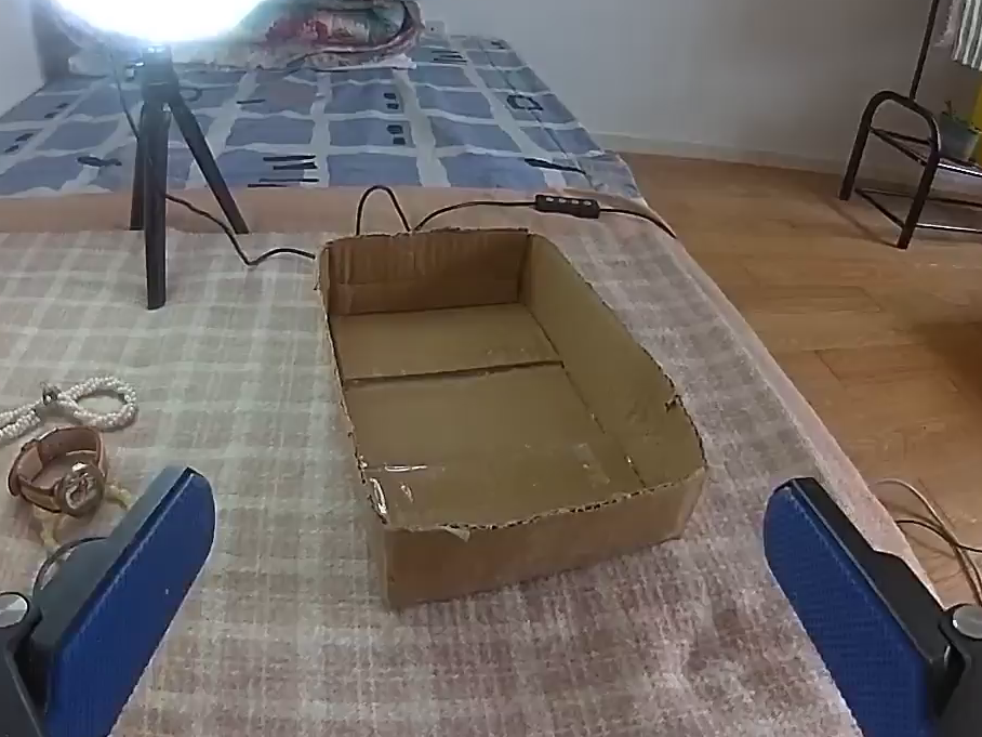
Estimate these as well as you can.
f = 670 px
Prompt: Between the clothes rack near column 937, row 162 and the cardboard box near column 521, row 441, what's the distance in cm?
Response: 165.5 centimeters

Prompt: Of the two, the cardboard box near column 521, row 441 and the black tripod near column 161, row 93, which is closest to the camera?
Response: The cardboard box

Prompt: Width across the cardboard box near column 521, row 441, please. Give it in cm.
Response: 18.6 centimeters

